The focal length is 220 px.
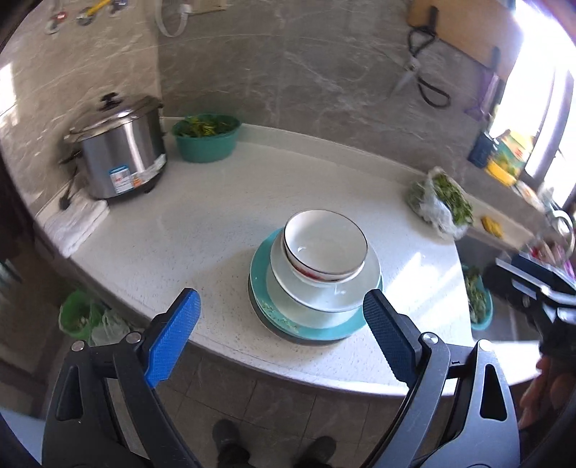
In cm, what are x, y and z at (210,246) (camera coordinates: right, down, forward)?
(-11.8, 1.9, 34.7)

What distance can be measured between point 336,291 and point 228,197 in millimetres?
294

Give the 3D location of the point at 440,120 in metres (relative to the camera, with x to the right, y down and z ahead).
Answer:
(0.408, -0.295, 0.415)

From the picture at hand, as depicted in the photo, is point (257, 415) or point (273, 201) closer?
point (273, 201)

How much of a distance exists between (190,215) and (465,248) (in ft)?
2.628

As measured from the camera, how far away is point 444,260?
0.384 metres

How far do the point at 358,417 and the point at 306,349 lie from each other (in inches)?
40.14

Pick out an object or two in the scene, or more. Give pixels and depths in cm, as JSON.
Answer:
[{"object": "white plate", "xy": [324, 299], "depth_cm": 23.2}, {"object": "steel rice cooker", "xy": [122, 151], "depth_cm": 32.1}, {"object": "teal plate", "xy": [306, 329], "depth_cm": 24.7}, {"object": "white speckled counter", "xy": [173, 230], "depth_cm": 35.8}]

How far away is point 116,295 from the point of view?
0.263 meters

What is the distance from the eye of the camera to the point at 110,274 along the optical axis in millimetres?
283

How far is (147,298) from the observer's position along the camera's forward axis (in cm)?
27.2

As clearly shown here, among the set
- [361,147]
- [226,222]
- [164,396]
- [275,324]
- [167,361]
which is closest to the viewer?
[167,361]

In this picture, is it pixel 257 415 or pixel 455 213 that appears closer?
pixel 455 213

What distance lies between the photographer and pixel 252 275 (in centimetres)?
27.4

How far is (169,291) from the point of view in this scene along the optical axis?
0.935 feet

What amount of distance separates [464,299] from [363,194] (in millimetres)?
333

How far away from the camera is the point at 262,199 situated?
43.9cm

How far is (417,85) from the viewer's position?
375mm
